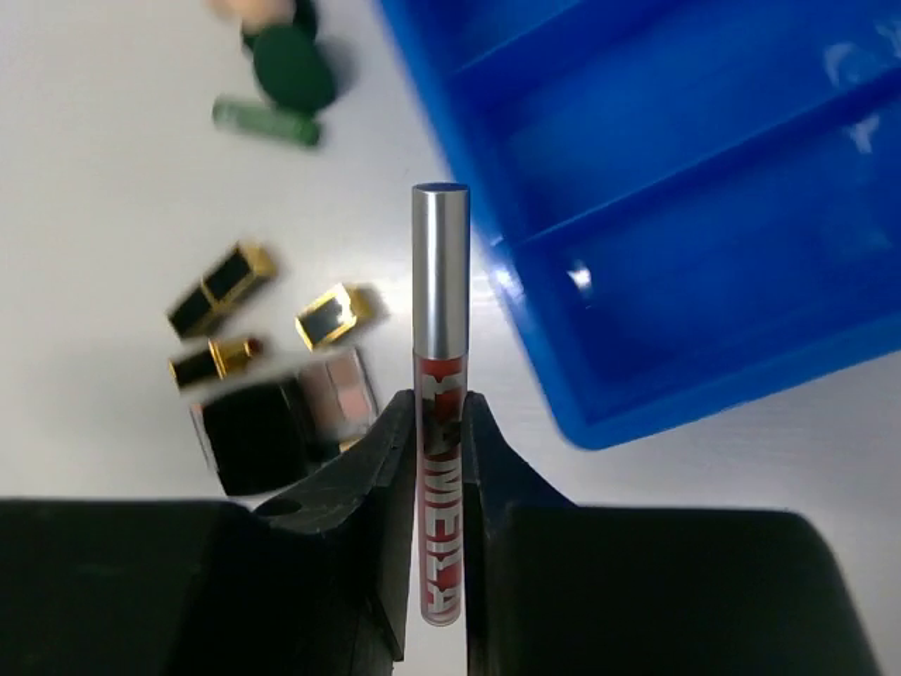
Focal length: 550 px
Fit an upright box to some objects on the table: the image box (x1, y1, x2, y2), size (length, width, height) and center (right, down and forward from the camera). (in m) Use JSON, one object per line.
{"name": "dark green oval object", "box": [253, 25, 336, 114], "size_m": [0.045, 0.041, 0.028], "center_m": [-0.090, -0.153, 0.319]}
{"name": "green cylindrical tube", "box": [213, 97, 321, 146], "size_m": [0.070, 0.018, 0.017], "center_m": [-0.112, -0.130, 0.333]}
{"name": "black gold lipstick", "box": [168, 242, 276, 339], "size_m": [0.078, 0.026, 0.020], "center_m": [-0.141, -0.028, 0.349]}
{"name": "black gold lipstick", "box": [169, 337, 263, 390], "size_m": [0.059, 0.023, 0.019], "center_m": [-0.148, 0.015, 0.356]}

